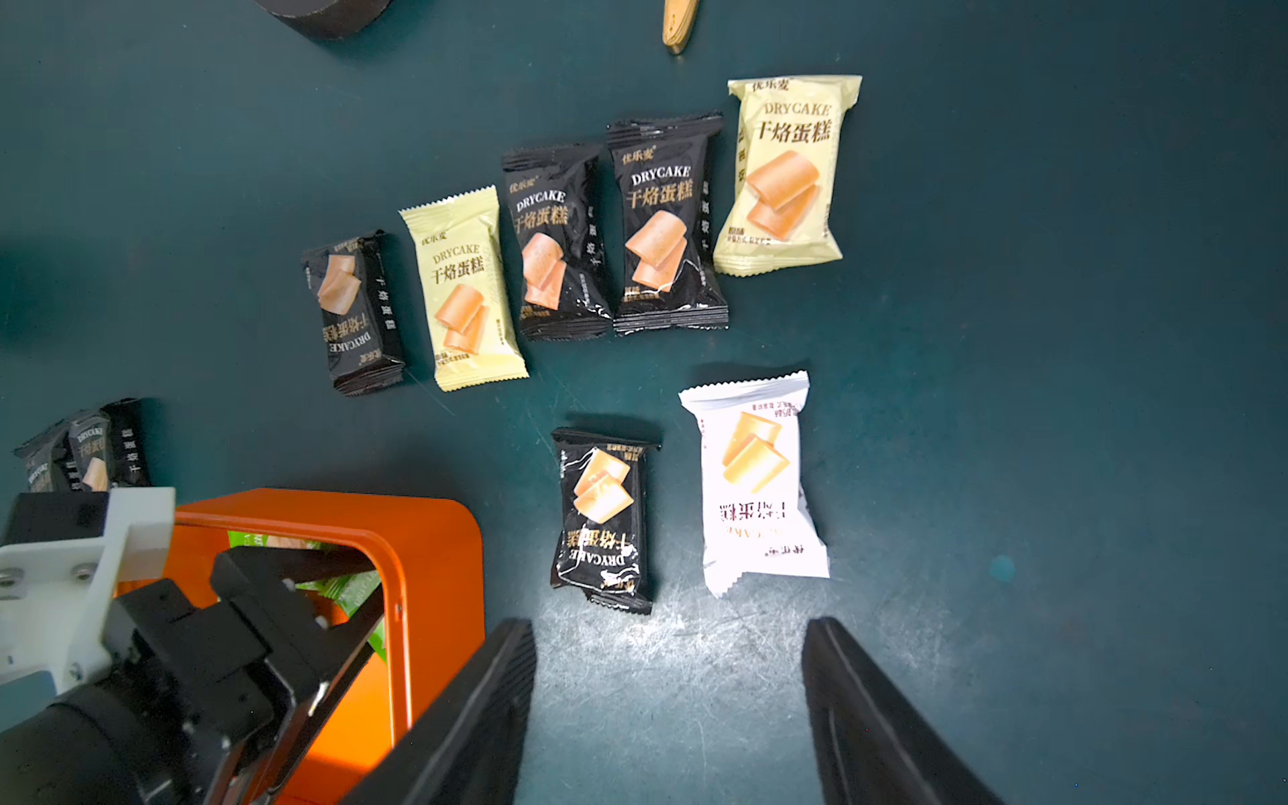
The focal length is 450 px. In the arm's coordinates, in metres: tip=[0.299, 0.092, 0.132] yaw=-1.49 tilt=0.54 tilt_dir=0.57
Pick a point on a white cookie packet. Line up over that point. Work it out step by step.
White cookie packet: pixel (758, 526)
Spot straight below the gripper: (716, 522)
Error right in the picture ≈ 0.018 m
Error up in the picture ≈ 0.000 m
Picture right, in the arm's axes = (cos(yaw), sin(yaw)) = (cos(-1.49), sin(-1.49)) = (0.081, -0.997)
Picture up, in the arm's axes = (-sin(yaw), cos(yaw)) = (0.997, 0.081)
Move = error right × picture right + error up × picture up = 0.018 × (0.081, -0.997) + 0.000 × (0.997, 0.081) = (0.001, -0.018) m
New position = tip + move = (0.299, 0.092) + (0.001, -0.018) = (0.300, 0.074) m
Length of the move = √(0.001² + (-0.018)²) = 0.018 m
Already lined up (within 0.02 m)? 0.018 < 0.02, so yes
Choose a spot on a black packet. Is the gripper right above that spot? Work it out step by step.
Black packet: pixel (673, 294)
Spot straight below the gripper: (716, 522)
Error right in the picture ≈ -0.019 m
Error up in the picture ≈ 0.095 m
Picture right, in the arm's axes = (cos(yaw), sin(yaw)) = (cos(-1.49), sin(-1.49)) = (0.081, -0.997)
Picture up, in the arm's axes = (-sin(yaw), cos(yaw)) = (0.997, 0.081)
Move = error right × picture right + error up × picture up = -0.019 × (0.081, -0.997) + 0.095 × (0.997, 0.081) = (0.093, 0.027) m
New position = tip + move = (0.299, 0.092) + (0.093, 0.027) = (0.392, 0.119) m
Length of the move = √(0.093² + 0.027²) = 0.097 m
Lined up (within 0.02 m)? 0.097 ≥ 0.02, so no
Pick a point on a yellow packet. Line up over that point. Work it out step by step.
Yellow packet: pixel (453, 225)
Spot straight below the gripper: (716, 522)
Error right in the picture ≈ -0.138 m
Error up in the picture ≈ 0.136 m
Picture right, in the arm's axes = (cos(yaw), sin(yaw)) = (cos(-1.49), sin(-1.49)) = (0.081, -0.997)
Picture up, in the arm's axes = (-sin(yaw), cos(yaw)) = (0.997, 0.081)
Move = error right × picture right + error up × picture up = -0.138 × (0.081, -0.997) + 0.136 × (0.997, 0.081) = (0.124, 0.149) m
New position = tip + move = (0.299, 0.092) + (0.124, 0.149) = (0.423, 0.241) m
Length of the move = √(0.124² + 0.149²) = 0.194 m
Already lined up (within 0.02 m)? 0.194 ≥ 0.02, so no
